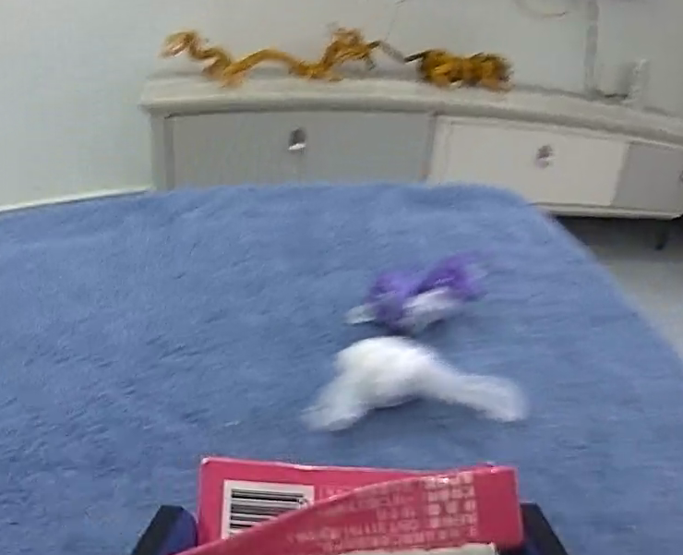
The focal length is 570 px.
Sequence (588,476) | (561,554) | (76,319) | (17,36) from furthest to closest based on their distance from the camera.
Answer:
1. (17,36)
2. (76,319)
3. (588,476)
4. (561,554)

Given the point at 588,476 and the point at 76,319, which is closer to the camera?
the point at 588,476

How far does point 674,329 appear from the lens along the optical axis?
1265 millimetres

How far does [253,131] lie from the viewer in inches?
46.58

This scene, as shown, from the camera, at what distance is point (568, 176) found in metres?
1.45

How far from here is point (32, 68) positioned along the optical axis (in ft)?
4.03

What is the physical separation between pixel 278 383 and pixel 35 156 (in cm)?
136.4

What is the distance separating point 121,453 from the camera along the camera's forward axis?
9.61 inches

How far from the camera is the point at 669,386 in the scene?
310 millimetres

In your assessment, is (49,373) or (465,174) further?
(465,174)

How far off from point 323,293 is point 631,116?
1.56 m

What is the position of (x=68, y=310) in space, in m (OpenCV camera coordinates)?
(-0.177, 0.017, 0.339)

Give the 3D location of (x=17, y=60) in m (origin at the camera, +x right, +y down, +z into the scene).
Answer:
(-0.816, -0.584, 1.204)

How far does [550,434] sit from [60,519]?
24.2 cm

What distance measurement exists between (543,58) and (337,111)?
2.496 ft

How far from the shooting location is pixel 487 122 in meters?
1.31

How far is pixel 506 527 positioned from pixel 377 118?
121.9 centimetres

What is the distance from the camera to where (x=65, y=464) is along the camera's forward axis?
23.5cm

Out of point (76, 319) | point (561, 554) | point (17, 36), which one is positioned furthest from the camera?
point (17, 36)

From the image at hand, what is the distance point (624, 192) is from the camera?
1515 millimetres

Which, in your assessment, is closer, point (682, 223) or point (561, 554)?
point (561, 554)

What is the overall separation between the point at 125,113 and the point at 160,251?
1.11 meters

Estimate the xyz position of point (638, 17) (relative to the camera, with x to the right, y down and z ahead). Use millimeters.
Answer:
(945, -888, 1533)
